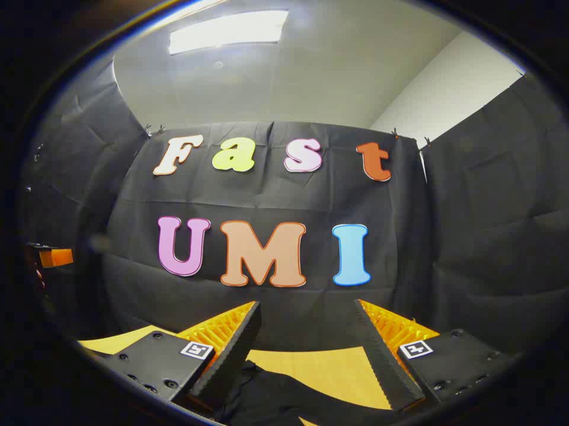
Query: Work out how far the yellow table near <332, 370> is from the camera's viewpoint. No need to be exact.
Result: About 45cm from the camera.
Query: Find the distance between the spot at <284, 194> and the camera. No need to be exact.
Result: Roughly 93cm from the viewpoint.
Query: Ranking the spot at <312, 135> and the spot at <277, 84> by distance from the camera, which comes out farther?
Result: Looks like the spot at <277, 84>.
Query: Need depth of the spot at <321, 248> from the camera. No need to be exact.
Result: It's roughly 83cm from the lens.
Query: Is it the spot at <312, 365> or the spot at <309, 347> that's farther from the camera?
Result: The spot at <309, 347> is farther.
